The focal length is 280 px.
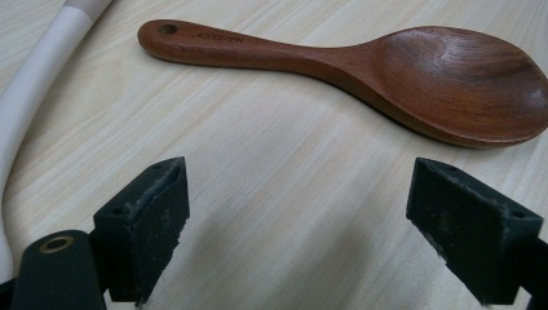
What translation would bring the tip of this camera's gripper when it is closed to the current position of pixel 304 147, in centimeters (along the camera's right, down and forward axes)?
(0.5, -1.1, 2.2)

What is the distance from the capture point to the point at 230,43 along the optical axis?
0.146 m

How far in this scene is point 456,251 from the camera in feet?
0.248

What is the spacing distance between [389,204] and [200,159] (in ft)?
0.287

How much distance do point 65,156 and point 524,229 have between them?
165mm

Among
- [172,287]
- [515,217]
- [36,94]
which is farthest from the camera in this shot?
[36,94]

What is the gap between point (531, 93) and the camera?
141 millimetres

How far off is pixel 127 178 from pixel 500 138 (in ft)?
0.559

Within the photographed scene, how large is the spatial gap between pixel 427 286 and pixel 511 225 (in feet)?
0.199

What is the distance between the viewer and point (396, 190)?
0.127 meters

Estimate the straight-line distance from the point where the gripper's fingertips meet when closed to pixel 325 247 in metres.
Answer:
0.032

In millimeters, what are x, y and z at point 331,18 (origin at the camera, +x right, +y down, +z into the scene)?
(37, -88, 180)

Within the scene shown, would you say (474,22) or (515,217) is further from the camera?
(474,22)

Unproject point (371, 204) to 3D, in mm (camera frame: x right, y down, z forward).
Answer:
(43, 22, 124)

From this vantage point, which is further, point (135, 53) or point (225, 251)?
point (135, 53)

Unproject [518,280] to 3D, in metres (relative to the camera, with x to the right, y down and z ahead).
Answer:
(0.057, 0.029, 0.065)

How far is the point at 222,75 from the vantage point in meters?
0.153

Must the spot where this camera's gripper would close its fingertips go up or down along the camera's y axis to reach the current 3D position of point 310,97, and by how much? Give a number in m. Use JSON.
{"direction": "up", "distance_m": 0.038}

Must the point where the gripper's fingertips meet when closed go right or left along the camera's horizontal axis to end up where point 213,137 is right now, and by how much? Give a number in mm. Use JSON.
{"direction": "left", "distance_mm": 39}

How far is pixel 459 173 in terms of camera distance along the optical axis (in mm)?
79

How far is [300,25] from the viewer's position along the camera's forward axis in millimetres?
175

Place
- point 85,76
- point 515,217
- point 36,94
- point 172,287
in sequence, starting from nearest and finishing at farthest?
1. point 515,217
2. point 172,287
3. point 36,94
4. point 85,76

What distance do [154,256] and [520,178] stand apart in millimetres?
161

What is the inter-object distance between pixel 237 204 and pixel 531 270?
9.4cm

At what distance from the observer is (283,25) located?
0.573ft

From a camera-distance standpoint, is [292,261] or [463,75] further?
[463,75]

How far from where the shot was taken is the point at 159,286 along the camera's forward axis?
0.105m
